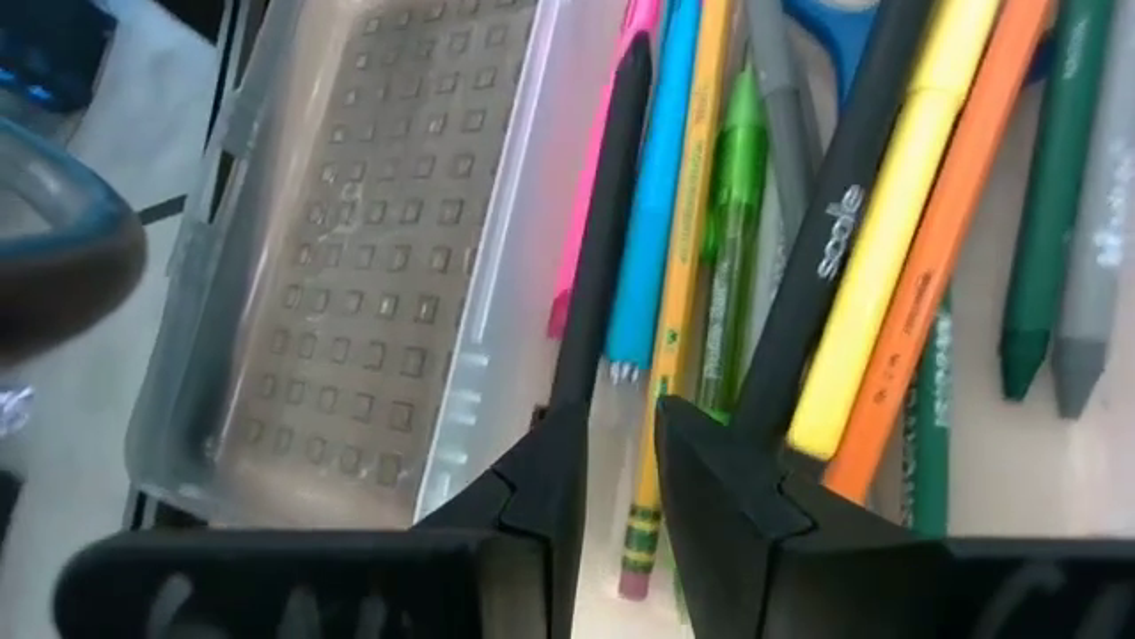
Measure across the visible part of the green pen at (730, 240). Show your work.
Actual size ≈ 1.1 cm
Edge pixels: (707, 238), (756, 243)
Size in the image = √((756 − 707)² + (243 − 238)²) = 49 px
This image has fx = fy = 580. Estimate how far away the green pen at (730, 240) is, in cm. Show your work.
Depth = focal length × actual size / size in the image = 580 × 1.1 / 49 = 13.0 cm
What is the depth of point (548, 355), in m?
0.150
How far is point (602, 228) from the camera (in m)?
0.143
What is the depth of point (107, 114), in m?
2.218
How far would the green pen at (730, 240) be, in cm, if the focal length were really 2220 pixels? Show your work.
Depth = focal length × actual size / size in the image = 2220 × 1.1 / 49 = 49.8 cm
